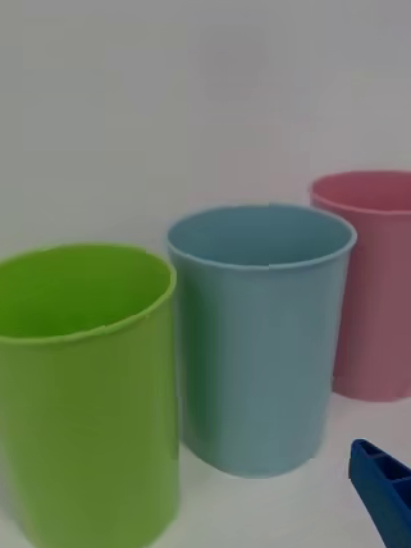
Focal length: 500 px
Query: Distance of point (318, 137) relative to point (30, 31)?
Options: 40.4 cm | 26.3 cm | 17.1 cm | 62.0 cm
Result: 40.4 cm
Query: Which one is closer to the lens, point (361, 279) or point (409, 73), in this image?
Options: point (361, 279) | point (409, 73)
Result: point (361, 279)
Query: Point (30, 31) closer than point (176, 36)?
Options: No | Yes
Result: Yes
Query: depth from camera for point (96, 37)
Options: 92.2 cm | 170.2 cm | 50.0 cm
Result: 50.0 cm
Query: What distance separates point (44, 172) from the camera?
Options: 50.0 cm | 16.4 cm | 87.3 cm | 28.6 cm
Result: 50.0 cm
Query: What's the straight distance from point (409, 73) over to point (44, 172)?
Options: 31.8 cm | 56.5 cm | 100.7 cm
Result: 56.5 cm
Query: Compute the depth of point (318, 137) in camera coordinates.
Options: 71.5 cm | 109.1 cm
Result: 71.5 cm
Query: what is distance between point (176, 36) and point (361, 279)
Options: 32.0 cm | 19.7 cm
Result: 32.0 cm
